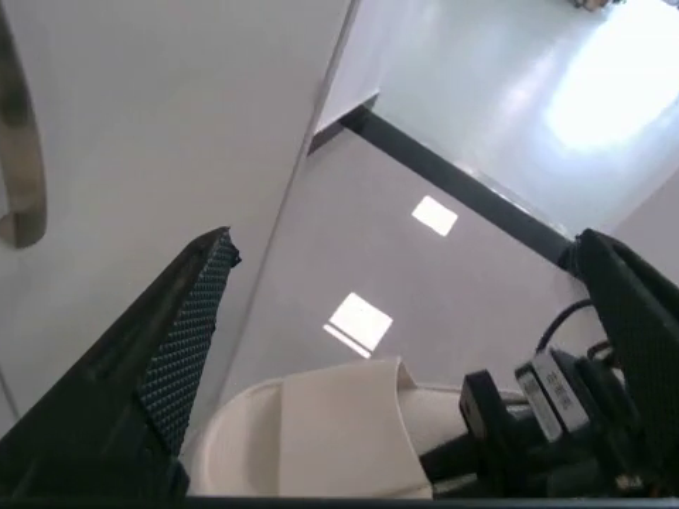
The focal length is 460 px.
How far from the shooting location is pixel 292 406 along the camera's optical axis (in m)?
0.273

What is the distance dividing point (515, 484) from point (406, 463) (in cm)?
5.8

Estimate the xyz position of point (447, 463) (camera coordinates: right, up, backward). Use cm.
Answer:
(6.2, -11.9, -25.7)

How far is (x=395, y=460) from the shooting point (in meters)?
0.250

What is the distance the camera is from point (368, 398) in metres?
0.276

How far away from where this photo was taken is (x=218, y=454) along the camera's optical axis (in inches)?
10.32

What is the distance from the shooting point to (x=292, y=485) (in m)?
0.242

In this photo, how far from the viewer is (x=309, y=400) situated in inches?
10.83

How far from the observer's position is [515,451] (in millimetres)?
238

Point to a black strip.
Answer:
[454, 173]

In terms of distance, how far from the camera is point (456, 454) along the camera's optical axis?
0.257m

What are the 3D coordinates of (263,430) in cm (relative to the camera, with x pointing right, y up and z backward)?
(-4.3, -10.1, -26.8)
